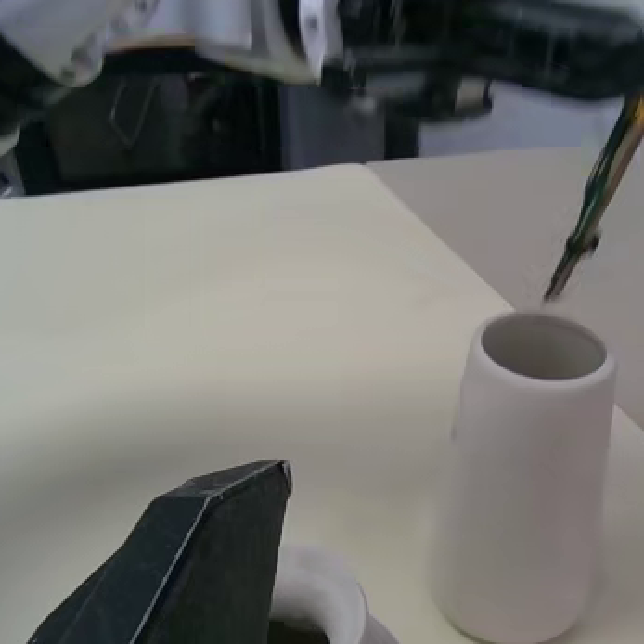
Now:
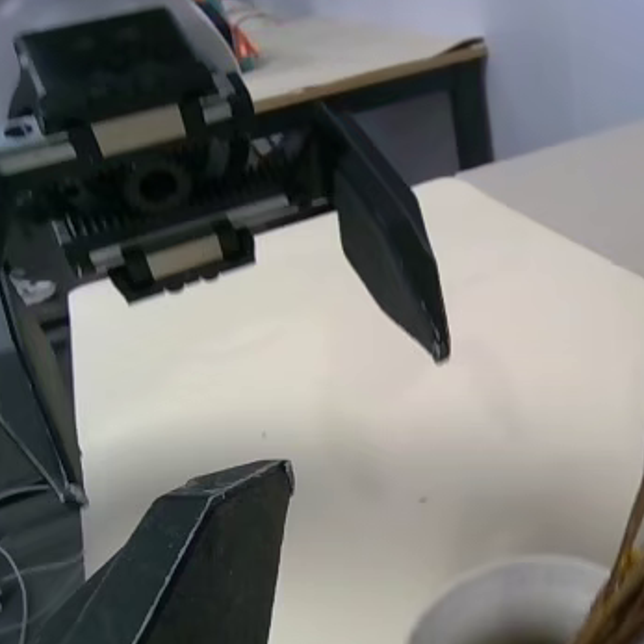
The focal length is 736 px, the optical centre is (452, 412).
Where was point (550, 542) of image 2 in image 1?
[359, 531]
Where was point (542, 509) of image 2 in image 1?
[360, 501]
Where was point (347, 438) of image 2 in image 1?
[203, 410]
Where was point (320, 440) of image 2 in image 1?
[177, 407]
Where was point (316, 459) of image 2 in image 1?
[170, 424]
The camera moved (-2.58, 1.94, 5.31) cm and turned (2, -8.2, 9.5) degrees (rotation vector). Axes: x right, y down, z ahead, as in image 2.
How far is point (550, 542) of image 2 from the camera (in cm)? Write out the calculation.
Same point in image 1: (359, 531)
Lens distortion: small
With the camera's turn undone = (359, 531) rotated by (-2, 8.2, -9.5) degrees = (487, 562)
Disparity in x = 487 − 550 = -63 px
Pixels from centre = 487 − 452 = 35 px
Depth = (focal length × move right − pixels from centre × move ahead) / disparity = (736 × (-2.58) − 35 × 5.31) / (-63) = (-1898.88 − 185.85) / (-63) = -2084.73 / (-63) = 33.1 cm
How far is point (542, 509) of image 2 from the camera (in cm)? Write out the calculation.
Same point in image 1: (360, 501)
Lens distortion: small
With the camera's turn undone = (360, 501) rotated by (-2, 8.2, -9.5) degrees = (483, 532)
Disparity in x = 483 − 542 = -59 px
Pixels from centre = 483 − 452 = 31 px
Depth = (focal length × move right − pixels from centre × move ahead) / disparity = (736 × (-2.58) − 31 × 5.31) / (-59) = (-1898.88 − 164.61) / (-59) = -2063.49 / (-59) = 35.0 cm
